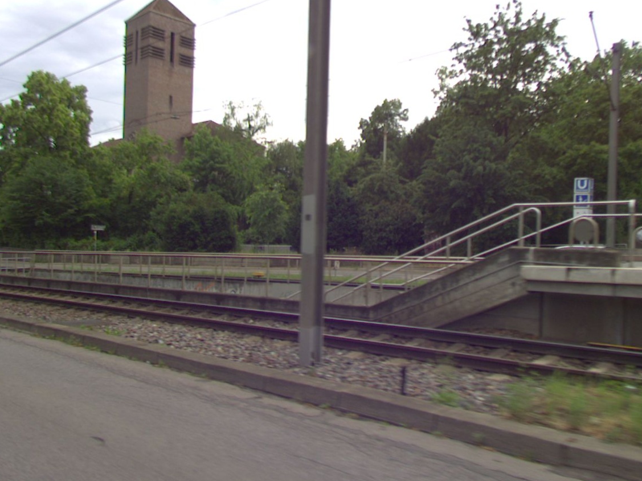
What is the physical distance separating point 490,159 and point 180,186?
112ft

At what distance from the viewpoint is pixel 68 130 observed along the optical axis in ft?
184

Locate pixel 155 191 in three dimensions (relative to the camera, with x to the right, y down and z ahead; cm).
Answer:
(-1670, -483, 5766)

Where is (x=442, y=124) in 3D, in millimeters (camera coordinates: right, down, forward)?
(8345, -7708, 38654)

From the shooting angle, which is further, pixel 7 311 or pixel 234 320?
pixel 7 311

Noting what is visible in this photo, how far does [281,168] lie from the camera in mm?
63457

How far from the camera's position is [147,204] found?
185 ft

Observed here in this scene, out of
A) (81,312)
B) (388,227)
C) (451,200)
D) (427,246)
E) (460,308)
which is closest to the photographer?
(460,308)

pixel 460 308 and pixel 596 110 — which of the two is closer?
pixel 460 308

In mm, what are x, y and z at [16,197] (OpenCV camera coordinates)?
(-26047, -3582, 49276)

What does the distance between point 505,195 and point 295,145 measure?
38264 millimetres

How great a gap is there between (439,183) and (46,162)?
39.3 meters

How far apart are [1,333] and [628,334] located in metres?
10.1

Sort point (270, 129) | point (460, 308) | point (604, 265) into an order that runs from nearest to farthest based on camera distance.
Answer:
point (604, 265) < point (460, 308) < point (270, 129)

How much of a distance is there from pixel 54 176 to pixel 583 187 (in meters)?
44.2

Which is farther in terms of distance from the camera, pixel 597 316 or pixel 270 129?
pixel 270 129

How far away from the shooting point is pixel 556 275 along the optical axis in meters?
7.96

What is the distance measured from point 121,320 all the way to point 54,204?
43.5m

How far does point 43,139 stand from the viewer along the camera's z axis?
2189 inches

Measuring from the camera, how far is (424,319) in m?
9.63

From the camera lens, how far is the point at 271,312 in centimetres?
1198

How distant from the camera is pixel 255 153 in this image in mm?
56197

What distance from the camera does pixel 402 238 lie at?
37.1m
